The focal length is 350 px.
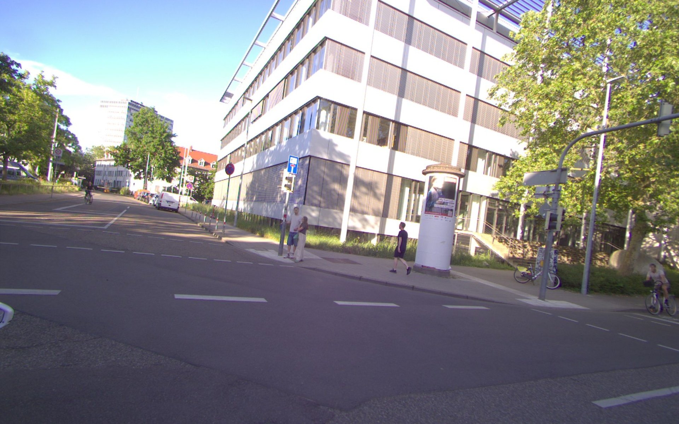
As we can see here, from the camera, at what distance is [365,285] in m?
9.66

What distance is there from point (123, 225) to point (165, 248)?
6573 millimetres

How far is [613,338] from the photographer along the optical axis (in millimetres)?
7353

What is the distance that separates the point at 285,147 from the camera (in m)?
27.3

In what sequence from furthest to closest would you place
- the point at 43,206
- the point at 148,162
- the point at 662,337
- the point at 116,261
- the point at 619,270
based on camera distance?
the point at 148,162 → the point at 43,206 → the point at 619,270 → the point at 662,337 → the point at 116,261

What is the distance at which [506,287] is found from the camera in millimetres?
13480

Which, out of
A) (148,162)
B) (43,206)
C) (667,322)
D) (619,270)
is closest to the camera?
(667,322)

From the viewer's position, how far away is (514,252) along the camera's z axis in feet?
76.5

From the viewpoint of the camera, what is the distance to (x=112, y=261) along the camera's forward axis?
758cm

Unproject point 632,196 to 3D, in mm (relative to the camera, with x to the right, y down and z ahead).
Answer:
(16739, -1356, 20013)

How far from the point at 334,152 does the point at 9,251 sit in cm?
1792

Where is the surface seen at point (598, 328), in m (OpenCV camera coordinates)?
(6.13, 2.45, 8.32)

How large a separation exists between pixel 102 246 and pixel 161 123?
7759 centimetres

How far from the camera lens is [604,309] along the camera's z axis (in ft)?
39.2

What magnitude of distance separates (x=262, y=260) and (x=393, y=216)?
1567cm

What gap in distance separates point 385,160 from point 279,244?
11658 mm

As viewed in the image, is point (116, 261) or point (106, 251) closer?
point (116, 261)

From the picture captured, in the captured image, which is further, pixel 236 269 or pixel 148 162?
pixel 148 162

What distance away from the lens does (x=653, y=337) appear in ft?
26.4

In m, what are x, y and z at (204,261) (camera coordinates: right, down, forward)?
(-3.72, 1.06, 9.55)

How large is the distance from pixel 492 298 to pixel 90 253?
10761mm

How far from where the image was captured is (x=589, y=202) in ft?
56.6

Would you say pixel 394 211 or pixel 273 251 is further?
pixel 394 211
